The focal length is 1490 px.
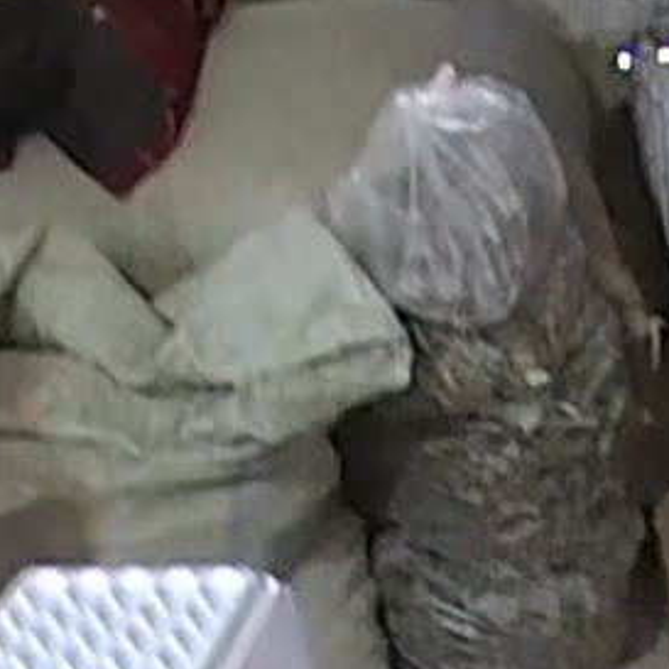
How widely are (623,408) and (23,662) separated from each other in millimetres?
1422

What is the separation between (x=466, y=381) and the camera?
1.675 metres

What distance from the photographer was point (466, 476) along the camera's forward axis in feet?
5.636

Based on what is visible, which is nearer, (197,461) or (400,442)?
(197,461)

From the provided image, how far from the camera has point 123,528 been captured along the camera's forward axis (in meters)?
1.596

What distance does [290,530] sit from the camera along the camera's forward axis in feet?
5.604

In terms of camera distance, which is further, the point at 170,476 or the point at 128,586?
the point at 170,476

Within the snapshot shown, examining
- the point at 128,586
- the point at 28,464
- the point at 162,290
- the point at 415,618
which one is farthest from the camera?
the point at 162,290

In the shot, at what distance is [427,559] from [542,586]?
0.471ft

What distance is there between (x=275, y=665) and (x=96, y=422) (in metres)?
1.185

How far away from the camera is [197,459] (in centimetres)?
162.3

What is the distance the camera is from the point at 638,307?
1.936 m

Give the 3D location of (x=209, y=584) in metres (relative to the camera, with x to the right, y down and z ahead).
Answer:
(-0.041, 0.082, 0.489)

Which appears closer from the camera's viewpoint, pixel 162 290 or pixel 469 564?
pixel 469 564

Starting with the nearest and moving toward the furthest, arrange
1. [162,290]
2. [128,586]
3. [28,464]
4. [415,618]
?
[128,586] < [28,464] < [415,618] < [162,290]

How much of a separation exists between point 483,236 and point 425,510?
1.218ft

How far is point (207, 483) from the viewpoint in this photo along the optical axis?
1.634 meters

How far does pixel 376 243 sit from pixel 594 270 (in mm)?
301

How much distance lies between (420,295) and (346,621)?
389mm

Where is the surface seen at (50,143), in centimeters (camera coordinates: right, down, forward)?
(-40.5, -27.3, 217.3)

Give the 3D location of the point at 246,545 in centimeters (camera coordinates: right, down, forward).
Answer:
(-9.9, 23.7, 167.7)

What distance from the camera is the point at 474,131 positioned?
5.538 ft

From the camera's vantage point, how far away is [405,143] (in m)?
1.721
